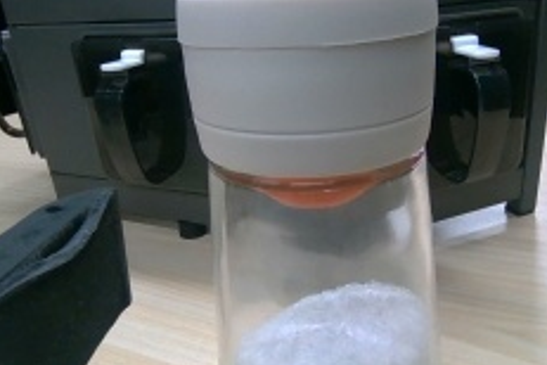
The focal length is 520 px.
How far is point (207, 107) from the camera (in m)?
0.110
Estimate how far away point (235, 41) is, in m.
0.100
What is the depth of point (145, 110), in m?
0.253
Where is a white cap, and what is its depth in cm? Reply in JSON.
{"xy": [311, 50], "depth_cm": 9.8}
